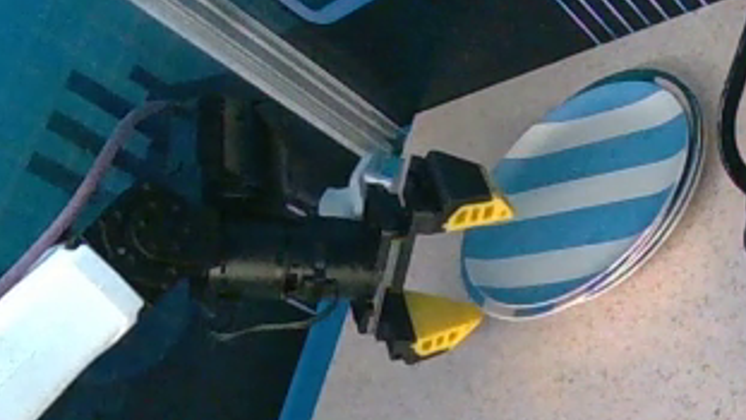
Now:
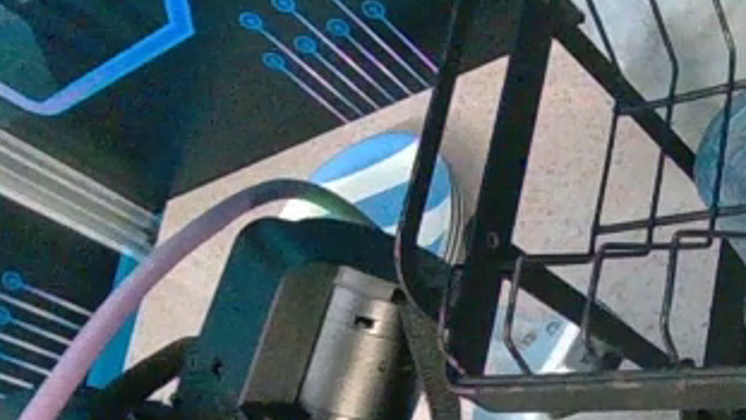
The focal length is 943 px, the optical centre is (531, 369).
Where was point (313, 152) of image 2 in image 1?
[562, 73]
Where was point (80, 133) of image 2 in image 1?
[347, 43]
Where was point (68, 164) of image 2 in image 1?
[332, 73]
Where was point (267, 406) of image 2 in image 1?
moved
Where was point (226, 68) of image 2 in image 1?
out of view
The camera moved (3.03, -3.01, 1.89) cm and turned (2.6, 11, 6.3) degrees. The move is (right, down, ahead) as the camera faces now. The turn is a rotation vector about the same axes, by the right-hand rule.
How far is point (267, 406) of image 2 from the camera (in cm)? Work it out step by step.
In image 1: it moved, so can't triangulate
Estimated depth ~ 27.0 cm
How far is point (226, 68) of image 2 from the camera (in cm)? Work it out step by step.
In image 1: out of view, so can't triangulate
Estimated depth ~ 76.2 cm
